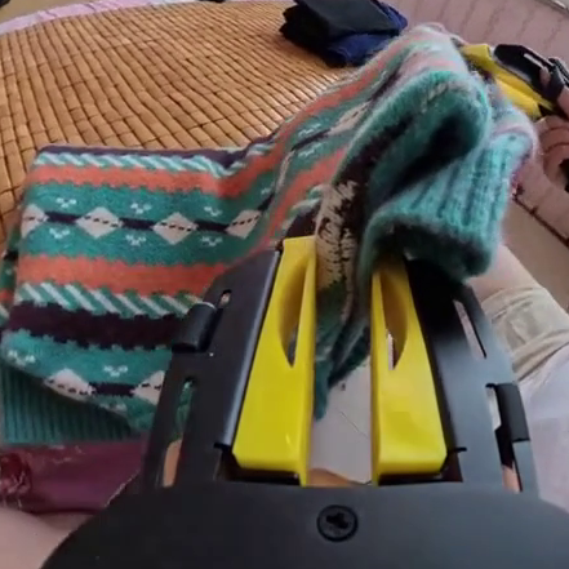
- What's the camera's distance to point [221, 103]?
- 51.1 cm
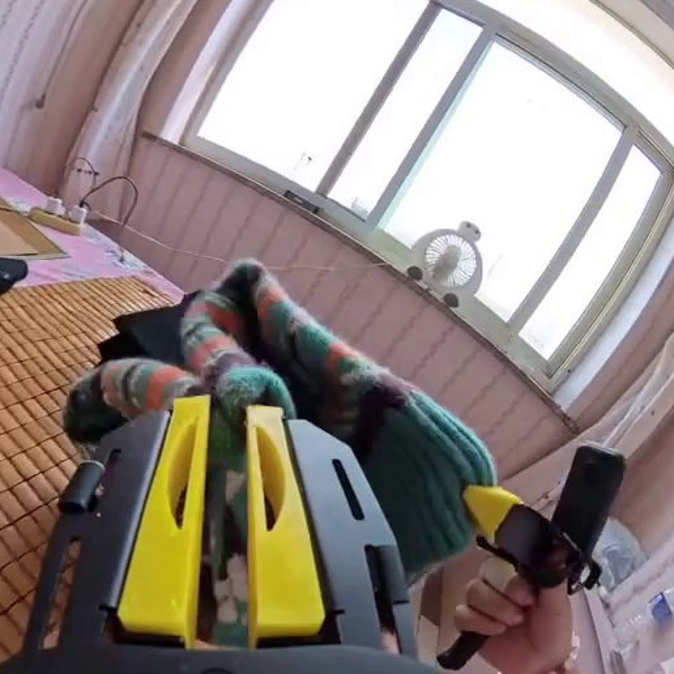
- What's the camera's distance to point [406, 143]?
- 134.5 cm
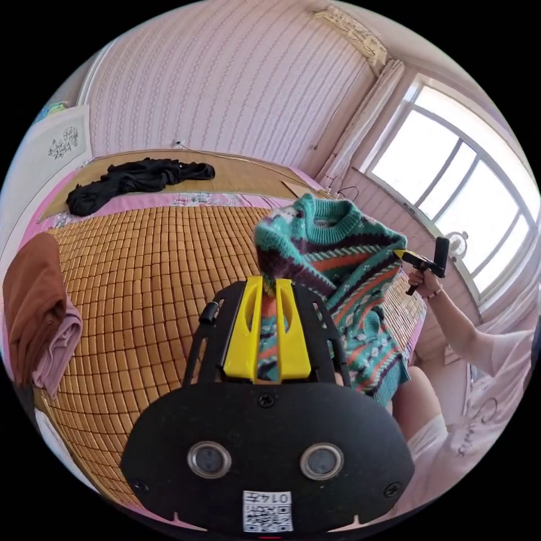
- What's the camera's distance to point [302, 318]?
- 8.6 cm
